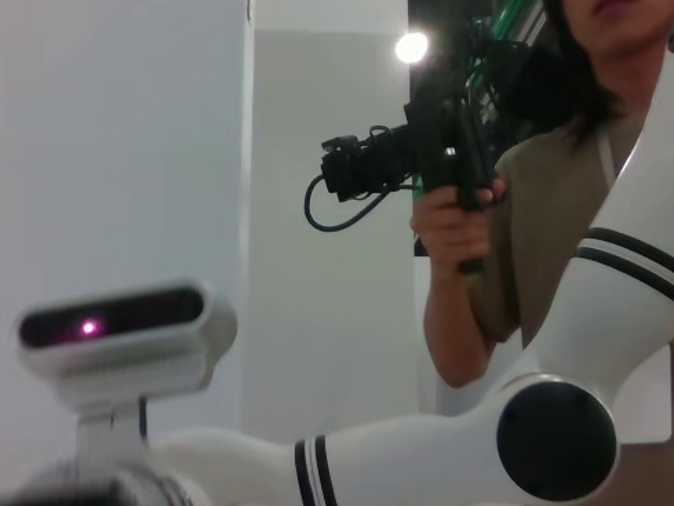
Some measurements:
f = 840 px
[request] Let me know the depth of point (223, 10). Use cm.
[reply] Roughly 86.6 cm.
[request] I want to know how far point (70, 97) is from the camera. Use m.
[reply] 0.825 m from the camera.
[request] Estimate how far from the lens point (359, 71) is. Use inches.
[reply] About 78.7 in.
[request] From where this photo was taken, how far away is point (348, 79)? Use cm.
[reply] That's 199.1 cm.
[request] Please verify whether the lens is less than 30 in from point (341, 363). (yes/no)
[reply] No.
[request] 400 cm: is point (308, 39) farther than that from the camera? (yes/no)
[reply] No.
